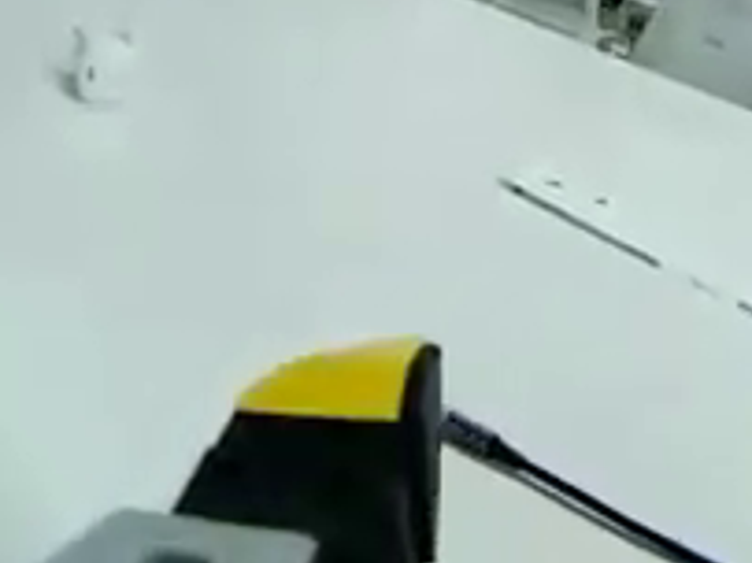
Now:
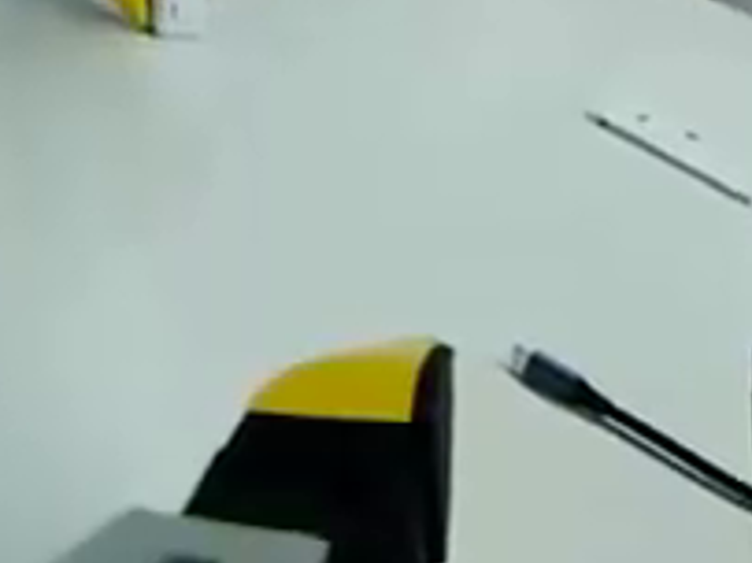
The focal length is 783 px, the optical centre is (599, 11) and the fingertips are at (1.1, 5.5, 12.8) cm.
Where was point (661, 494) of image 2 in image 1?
[582, 546]
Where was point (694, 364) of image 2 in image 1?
[606, 421]
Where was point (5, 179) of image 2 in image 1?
out of view
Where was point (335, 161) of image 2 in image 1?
[257, 223]
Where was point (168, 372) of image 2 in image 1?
[105, 420]
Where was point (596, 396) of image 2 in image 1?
[509, 451]
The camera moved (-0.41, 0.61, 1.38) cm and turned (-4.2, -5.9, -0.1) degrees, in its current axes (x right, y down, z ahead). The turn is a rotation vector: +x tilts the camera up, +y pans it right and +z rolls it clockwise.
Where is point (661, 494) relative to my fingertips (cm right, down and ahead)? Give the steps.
In image 1: (582, 546)
Lens distortion: too large to triangulate
Estimated depth ≈ 20.2 cm
Right of the camera ≈ 1.8 cm
Down from the camera ≈ 14.5 cm
From the fingertips = (right, down, depth) - fingertips = (1.8, 14.5, 20.2) - (1.1, 5.5, 12.8) = (0.7, 9.0, 7.4) cm
Between the fingers? no
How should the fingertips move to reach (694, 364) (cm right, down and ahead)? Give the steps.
In image 1: (606, 421)
Lens distortion: too large to triangulate
Estimated depth ≈ 27.3 cm
Right of the camera ≈ 3.6 cm
Down from the camera ≈ 13.4 cm
From the fingertips = (right, down, depth) - fingertips = (3.6, 13.4, 27.3) - (1.1, 5.5, 12.8) = (2.5, 7.9, 14.5) cm
Between the fingers? no
